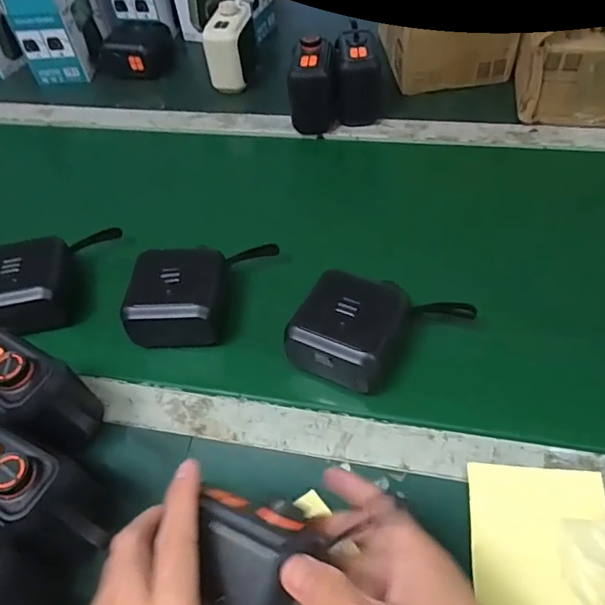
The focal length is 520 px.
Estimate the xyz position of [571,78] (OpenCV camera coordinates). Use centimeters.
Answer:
(31.4, -26.2, 61.3)

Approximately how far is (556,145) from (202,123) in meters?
0.468

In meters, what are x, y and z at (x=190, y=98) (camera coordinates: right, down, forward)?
(-0.168, -0.307, 0.786)

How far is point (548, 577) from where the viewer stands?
1.139ft

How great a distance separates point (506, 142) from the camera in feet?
2.150

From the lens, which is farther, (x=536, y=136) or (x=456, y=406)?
(x=536, y=136)

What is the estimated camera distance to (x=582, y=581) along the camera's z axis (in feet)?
1.128

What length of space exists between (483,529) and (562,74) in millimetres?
520

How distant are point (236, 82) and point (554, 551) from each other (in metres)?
0.681

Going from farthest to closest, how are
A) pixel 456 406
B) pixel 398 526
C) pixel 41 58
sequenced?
pixel 41 58 → pixel 456 406 → pixel 398 526

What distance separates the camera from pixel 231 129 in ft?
2.378

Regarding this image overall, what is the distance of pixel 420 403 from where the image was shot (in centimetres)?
60.4

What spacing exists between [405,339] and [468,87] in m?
0.443

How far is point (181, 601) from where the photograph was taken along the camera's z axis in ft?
0.784

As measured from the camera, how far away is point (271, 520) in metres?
0.291

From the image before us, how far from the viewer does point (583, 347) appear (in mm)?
520

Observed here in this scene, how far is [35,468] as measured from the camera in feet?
1.087

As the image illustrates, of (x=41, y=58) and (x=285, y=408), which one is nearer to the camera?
(x=285, y=408)

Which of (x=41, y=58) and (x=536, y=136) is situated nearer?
(x=536, y=136)

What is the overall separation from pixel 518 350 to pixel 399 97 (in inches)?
15.56

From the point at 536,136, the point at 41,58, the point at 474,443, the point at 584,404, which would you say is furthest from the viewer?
the point at 41,58

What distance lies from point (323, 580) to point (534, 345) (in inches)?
15.71

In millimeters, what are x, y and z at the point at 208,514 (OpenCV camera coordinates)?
(-51, 115, 283)
